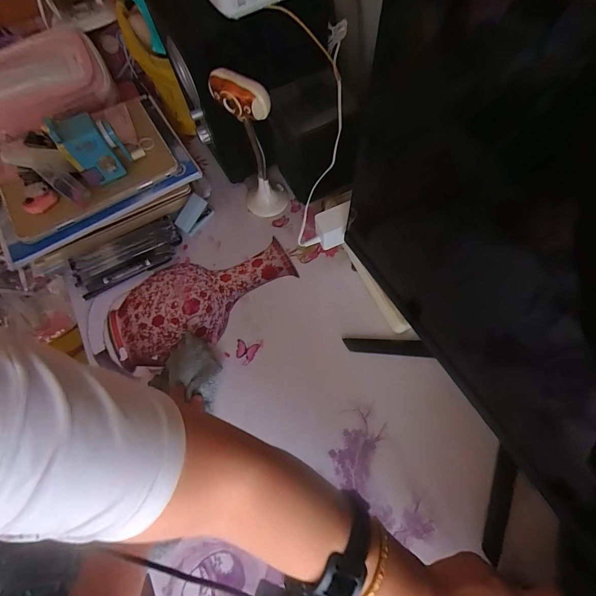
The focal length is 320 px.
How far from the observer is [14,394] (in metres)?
0.158

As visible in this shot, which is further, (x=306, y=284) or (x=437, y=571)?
(x=306, y=284)

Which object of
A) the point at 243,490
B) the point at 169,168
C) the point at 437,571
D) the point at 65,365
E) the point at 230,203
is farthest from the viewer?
the point at 230,203

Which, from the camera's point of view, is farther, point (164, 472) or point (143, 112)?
point (143, 112)

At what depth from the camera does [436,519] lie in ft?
1.199

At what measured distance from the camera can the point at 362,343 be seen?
0.445 metres

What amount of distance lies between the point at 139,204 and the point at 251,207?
169mm

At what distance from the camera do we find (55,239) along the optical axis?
0.465 metres

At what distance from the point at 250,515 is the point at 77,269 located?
442 mm

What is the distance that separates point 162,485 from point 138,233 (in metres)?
0.412

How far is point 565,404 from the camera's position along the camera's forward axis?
41.1 centimetres

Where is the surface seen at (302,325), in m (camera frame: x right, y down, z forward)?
(0.006, 0.039, 0.468)

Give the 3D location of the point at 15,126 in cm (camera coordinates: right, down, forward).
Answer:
(-42.3, -25.8, 48.6)

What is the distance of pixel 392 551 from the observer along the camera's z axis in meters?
0.289

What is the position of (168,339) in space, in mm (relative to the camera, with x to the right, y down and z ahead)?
(-188, 59, 472)

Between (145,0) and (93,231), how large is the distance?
0.307 meters

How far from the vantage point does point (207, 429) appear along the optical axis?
0.771ft

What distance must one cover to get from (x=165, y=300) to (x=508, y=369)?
507mm

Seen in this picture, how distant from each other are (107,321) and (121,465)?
0.368 meters

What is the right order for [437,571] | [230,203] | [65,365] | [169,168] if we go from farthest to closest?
1. [230,203]
2. [169,168]
3. [437,571]
4. [65,365]

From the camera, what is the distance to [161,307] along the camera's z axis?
491 mm

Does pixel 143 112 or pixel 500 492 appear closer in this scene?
pixel 500 492

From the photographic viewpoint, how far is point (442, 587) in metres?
0.275
